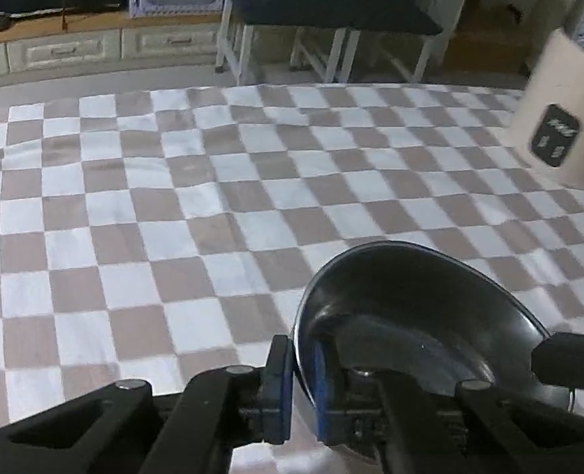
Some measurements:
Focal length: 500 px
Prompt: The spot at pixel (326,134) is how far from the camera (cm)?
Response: 50.1cm.

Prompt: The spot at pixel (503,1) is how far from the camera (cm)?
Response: 251.8cm.

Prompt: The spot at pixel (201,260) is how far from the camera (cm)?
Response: 36.2cm.

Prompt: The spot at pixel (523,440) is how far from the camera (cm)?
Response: 6.9cm.

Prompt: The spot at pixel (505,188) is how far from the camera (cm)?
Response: 49.2cm.

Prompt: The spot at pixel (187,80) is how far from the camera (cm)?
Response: 191.5cm.

